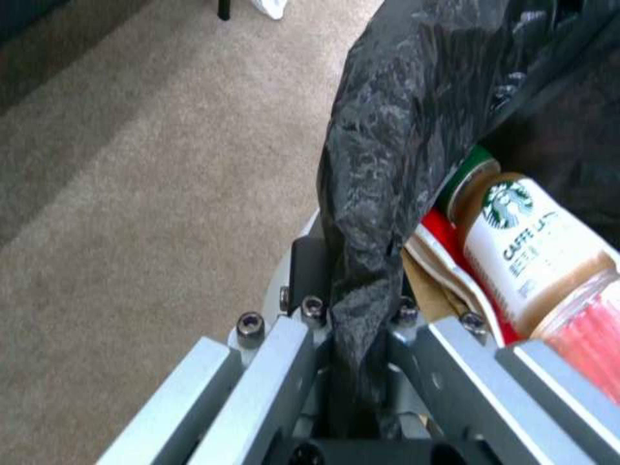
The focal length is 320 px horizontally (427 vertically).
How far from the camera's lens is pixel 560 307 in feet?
0.456

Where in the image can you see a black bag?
[388,142]

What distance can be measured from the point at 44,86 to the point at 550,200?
64.0 cm

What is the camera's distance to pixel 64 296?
0.383 m

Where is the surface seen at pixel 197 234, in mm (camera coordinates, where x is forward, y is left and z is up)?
(466, 165, -4)

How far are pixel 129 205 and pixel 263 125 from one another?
253mm

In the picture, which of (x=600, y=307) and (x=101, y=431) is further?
(x=101, y=431)

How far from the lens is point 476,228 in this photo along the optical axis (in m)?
0.176

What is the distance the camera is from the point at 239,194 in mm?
515

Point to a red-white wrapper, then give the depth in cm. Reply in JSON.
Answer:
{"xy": [446, 254], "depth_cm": 18.1}

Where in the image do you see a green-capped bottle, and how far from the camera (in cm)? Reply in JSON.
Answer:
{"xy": [530, 252], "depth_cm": 15.3}

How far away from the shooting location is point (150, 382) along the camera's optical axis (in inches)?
14.86

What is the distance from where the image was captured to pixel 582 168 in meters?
0.181

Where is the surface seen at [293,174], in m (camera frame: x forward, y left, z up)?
(0.566, 0.028, 0.077)

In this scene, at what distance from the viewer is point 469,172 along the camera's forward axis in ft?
0.633

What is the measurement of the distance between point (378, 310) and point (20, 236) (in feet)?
1.595

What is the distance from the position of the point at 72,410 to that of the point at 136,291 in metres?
0.116

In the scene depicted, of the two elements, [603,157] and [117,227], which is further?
[117,227]

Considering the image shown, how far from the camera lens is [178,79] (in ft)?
1.869

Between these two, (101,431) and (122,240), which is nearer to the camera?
(101,431)
